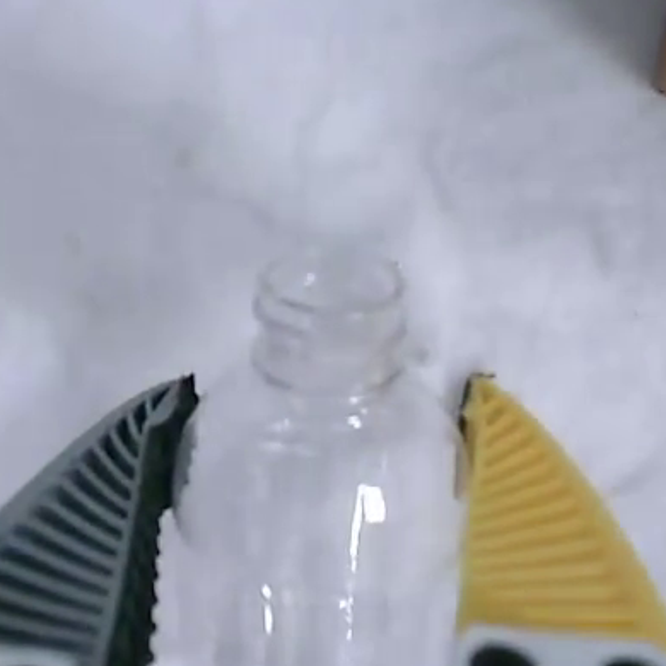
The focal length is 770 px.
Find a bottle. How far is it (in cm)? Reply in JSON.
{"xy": [318, 511], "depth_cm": 11.4}
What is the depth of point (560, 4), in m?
0.128
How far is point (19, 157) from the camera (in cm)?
13.3
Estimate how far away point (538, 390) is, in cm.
14.7
